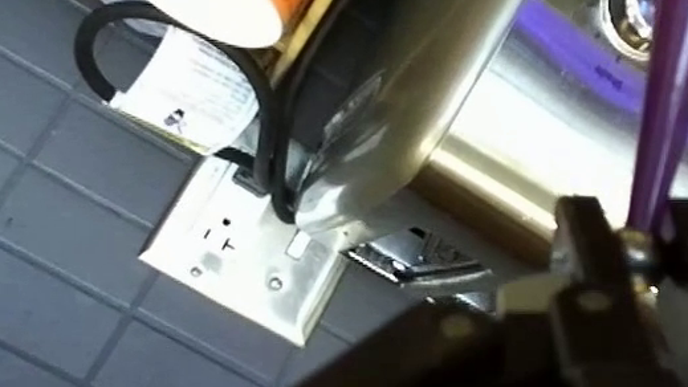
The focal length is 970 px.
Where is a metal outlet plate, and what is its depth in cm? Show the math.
Position in the image: (267, 271)
Edge pixels: (175, 205), (328, 297)
Size in the image = sqrt((328 - 175)**2 + (297 - 205)**2) = 179 px
Real size ~ 11.2 cm
Distance from the camera = focal length * real size / size in the image = 970 * 11.2 / 179 = 60.7 cm
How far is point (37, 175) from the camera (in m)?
0.577
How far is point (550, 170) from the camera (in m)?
0.384
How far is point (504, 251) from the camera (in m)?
0.408
